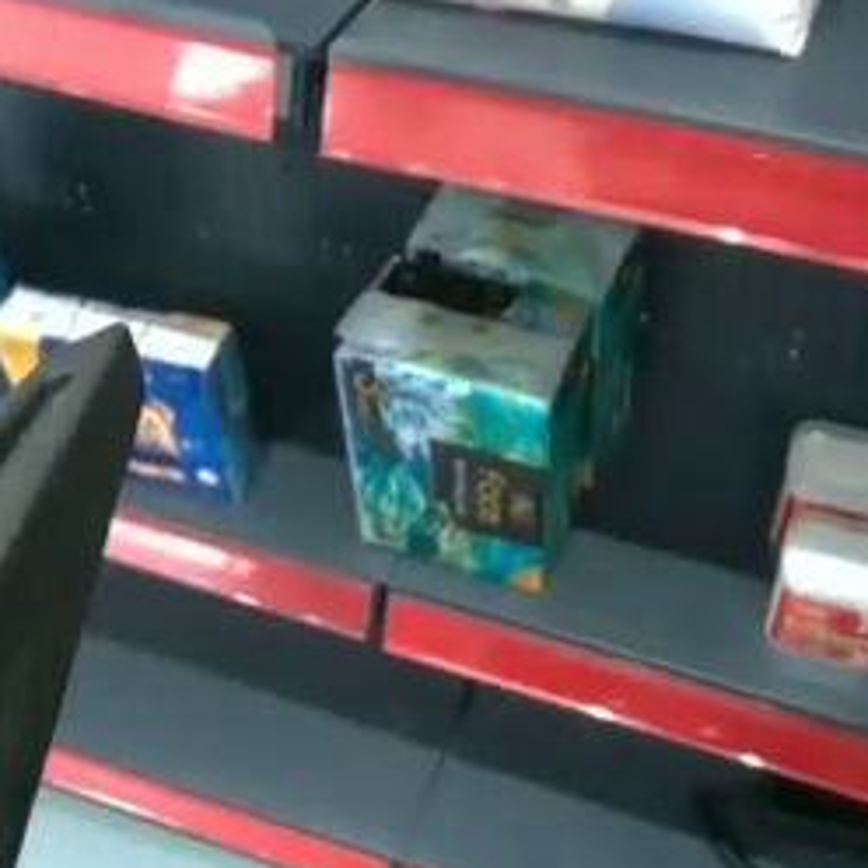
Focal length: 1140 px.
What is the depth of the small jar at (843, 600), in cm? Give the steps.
Physical span ≈ 8.8 cm
Edge pixels: (831, 658), (860, 524)
Span in pixels = √((860 - 831)² + (658 - 524)²) = 137 px
Depth = focal length × physical span / span in pixels = 1140 × 8.8 / 137 = 73.2 cm
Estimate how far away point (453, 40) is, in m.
0.479
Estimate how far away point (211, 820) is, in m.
0.997
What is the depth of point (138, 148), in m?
0.885
